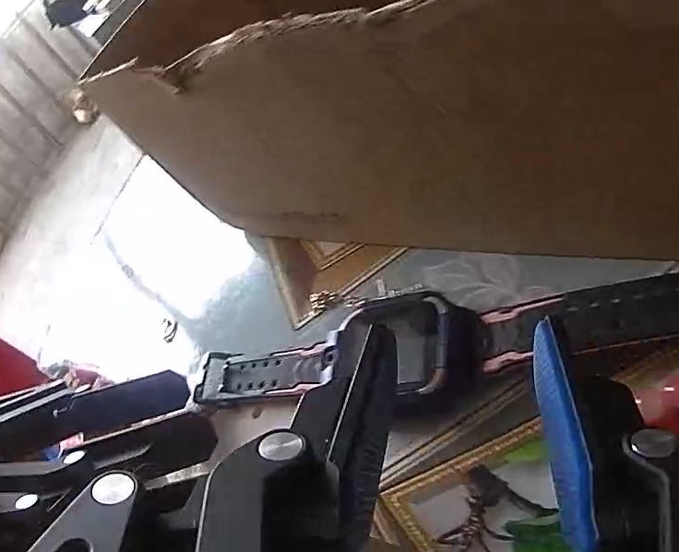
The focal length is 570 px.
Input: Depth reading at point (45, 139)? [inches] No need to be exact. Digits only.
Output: 92
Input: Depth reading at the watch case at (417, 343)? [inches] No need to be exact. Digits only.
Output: 7
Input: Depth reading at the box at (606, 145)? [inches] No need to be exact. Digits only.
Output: 5
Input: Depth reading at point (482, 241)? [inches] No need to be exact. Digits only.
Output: 8
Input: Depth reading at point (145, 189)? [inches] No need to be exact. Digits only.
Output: 16
